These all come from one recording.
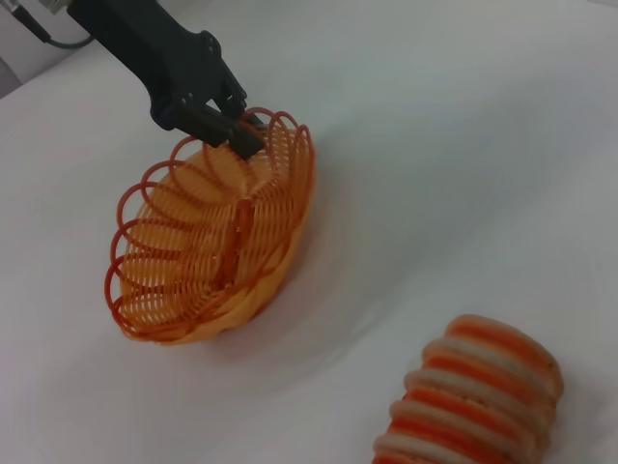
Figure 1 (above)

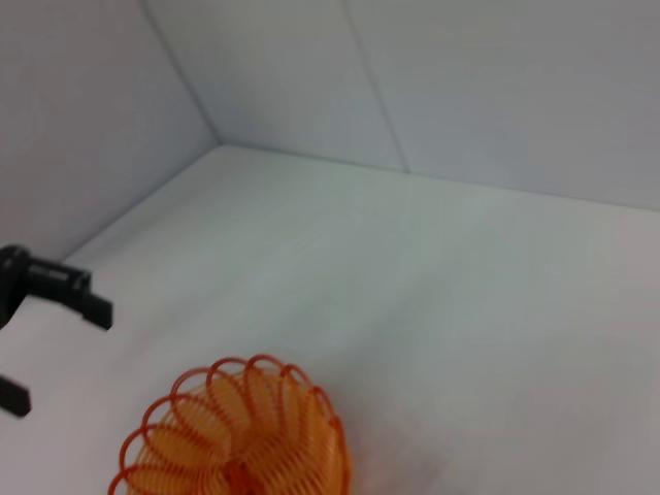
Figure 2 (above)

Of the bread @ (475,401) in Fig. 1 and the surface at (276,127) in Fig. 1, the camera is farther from the surface at (276,127) in Fig. 1.
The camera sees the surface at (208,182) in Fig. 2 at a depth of 799 mm.
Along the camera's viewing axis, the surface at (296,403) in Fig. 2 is 364 mm out.
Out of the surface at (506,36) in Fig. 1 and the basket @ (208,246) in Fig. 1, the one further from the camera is the surface at (506,36) in Fig. 1.
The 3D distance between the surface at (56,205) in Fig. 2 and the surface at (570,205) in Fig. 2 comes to 606 mm.
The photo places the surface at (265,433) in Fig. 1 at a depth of 276 mm.
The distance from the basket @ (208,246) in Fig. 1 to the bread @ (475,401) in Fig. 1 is 186 mm.
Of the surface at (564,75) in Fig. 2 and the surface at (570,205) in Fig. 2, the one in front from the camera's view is the surface at (564,75) in Fig. 2.
